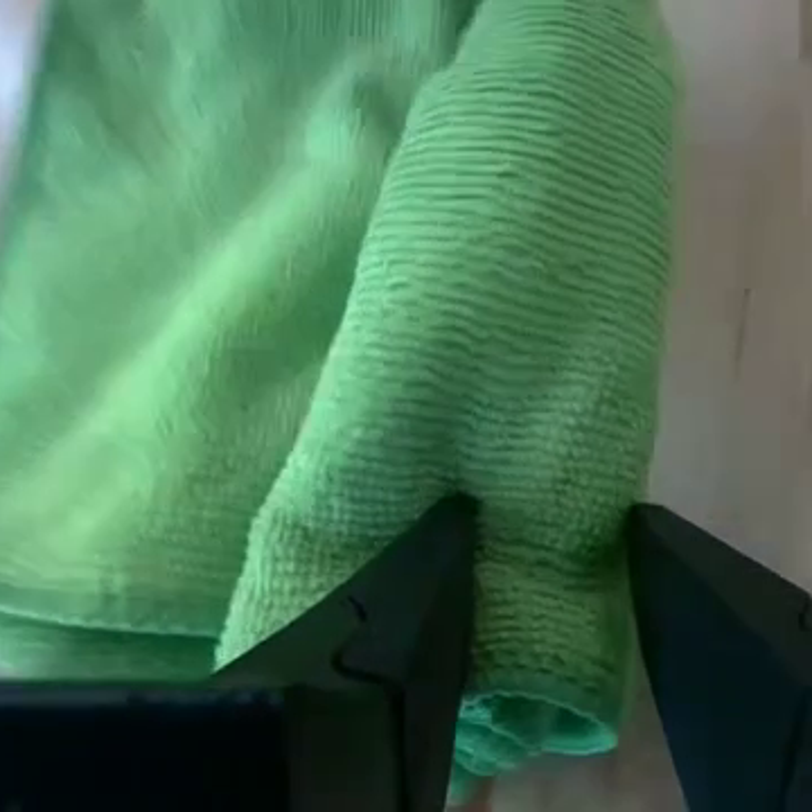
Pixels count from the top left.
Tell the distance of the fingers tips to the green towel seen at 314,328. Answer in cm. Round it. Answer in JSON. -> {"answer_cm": 6}
